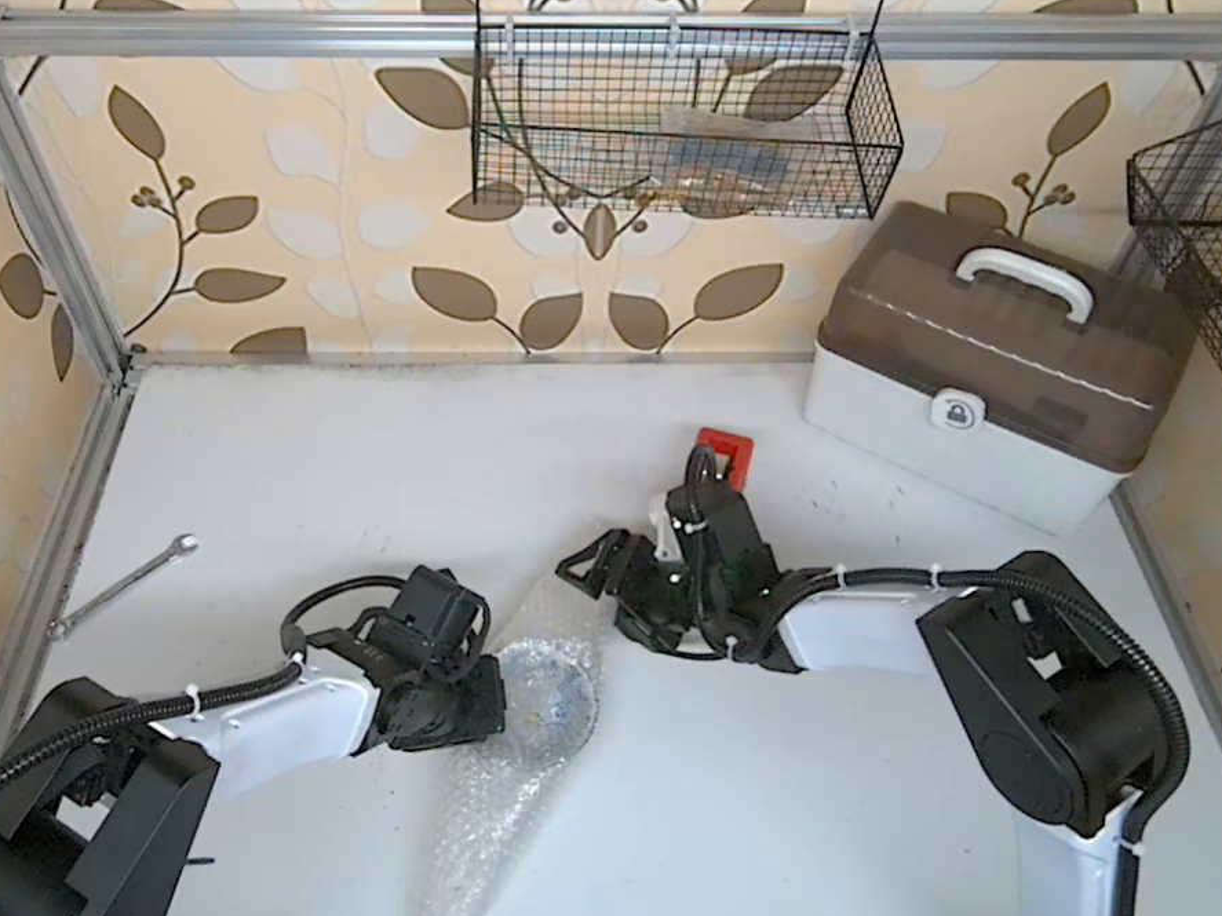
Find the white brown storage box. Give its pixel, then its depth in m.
(1020, 375), 0.931 m
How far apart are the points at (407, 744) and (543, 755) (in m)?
0.115
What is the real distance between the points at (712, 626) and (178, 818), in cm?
43.7
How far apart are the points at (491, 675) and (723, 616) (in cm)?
19.5
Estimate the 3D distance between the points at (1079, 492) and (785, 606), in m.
0.425
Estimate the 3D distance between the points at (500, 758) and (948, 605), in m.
0.407
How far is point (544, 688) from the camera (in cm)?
87.5
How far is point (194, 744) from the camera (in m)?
0.496
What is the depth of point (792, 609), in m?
0.721
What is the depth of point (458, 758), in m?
0.840
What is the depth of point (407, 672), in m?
0.682
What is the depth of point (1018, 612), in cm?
59.7
